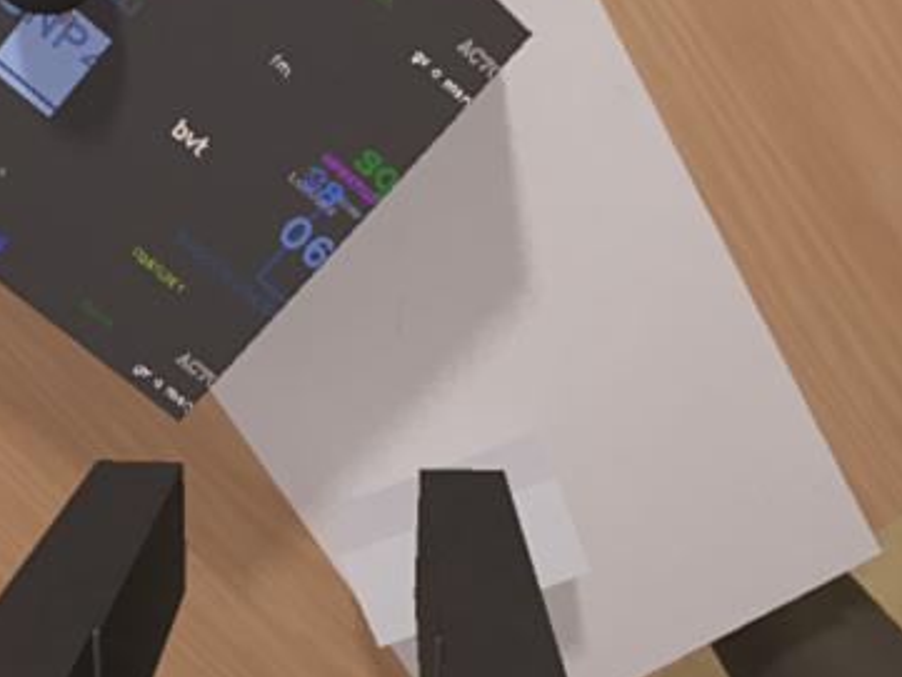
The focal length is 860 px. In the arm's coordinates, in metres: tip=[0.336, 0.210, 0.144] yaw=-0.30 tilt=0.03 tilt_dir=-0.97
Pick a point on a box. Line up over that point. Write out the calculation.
Box: at (113, 111)
Spot straight below the gripper: (336, 235)
Offset right in the image ≈ -0.063 m
Offset up in the image ≈ 0.049 m
Image right, in the arm's axes = (cos(yaw), sin(yaw)) = (cos(-0.30), sin(-0.30)) = (0.955, -0.296)
Image up, in the arm's axes = (-sin(yaw), cos(yaw)) = (0.296, 0.955)
Move = offset right · image right + offset up · image up = -0.063 · (0.955, -0.296) + 0.049 · (0.296, 0.955) = (-0.046, 0.065) m
Goal = tip + move = (0.336, 0.210) + (-0.046, 0.065) = (0.290, 0.275) m
Length of the move = √((-0.046)² + 0.065²) = 0.080 m
Already lined up (within 0.02 m)? 0.080 ≥ 0.02, so no
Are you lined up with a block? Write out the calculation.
Block: at (391, 535)
Spot straight below the gripper: (336, 235)
Offset right in the image ≈ 0.023 m
Offset up in the image ≈ -0.105 m
Image right, in the arm's axes = (cos(yaw), sin(yaw)) = (cos(-0.30), sin(-0.30)) = (0.955, -0.296)
Image up, in the arm's axes = (-sin(yaw), cos(yaw)) = (0.296, 0.955)
Move = offset right · image right + offset up · image up = 0.023 · (0.955, -0.296) + (-0.105) · (0.296, 0.955) = (-0.009, -0.107) m
Goal = tip + move = (0.336, 0.210) + (-0.009, -0.107) = (0.327, 0.103) m
Length of the move = √((-0.009)² + (-0.107)²) = 0.107 m
Lined up (within 0.02 m)? 0.107 ≥ 0.02, so no
